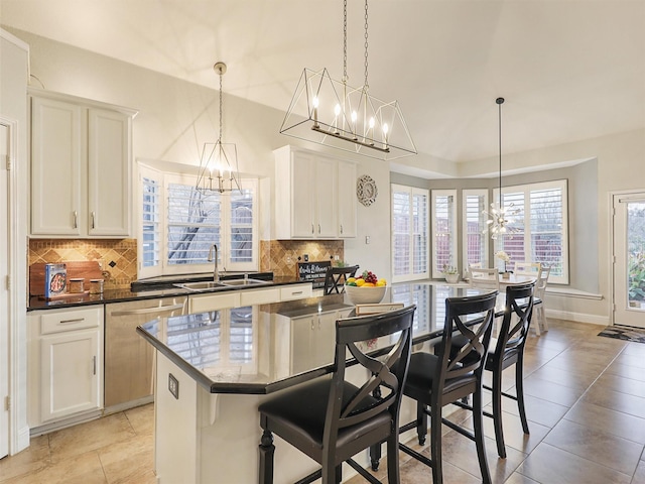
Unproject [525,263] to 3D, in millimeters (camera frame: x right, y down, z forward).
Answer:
(3390, 362, 5875)

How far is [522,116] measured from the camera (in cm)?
536

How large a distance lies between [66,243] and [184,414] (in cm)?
234

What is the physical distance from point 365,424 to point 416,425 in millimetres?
928

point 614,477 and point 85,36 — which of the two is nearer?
point 614,477

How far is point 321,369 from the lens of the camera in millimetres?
1261

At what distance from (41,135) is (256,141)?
212 centimetres

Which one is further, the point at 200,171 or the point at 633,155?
the point at 633,155

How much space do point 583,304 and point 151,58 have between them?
6.95 m

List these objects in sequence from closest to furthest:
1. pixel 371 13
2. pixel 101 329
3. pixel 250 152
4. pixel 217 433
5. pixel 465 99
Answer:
pixel 217 433 < pixel 101 329 < pixel 371 13 < pixel 250 152 < pixel 465 99

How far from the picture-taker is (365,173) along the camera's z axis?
17.8 feet

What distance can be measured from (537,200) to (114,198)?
22.1 feet

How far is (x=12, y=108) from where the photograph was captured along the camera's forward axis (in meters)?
2.26

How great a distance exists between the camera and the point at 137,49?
3.21 meters

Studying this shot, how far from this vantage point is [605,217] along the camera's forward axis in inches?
217

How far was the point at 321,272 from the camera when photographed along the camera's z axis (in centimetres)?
473

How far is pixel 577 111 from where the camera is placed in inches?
199

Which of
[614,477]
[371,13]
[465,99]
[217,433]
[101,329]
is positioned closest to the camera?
[217,433]

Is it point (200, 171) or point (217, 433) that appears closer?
point (217, 433)

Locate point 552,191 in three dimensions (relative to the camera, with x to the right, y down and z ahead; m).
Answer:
(4.13, -0.91, 6.31)

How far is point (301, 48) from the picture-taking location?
3674mm

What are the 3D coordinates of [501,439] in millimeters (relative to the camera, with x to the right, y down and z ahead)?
(1119, 1232, 2201)

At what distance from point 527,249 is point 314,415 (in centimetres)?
650
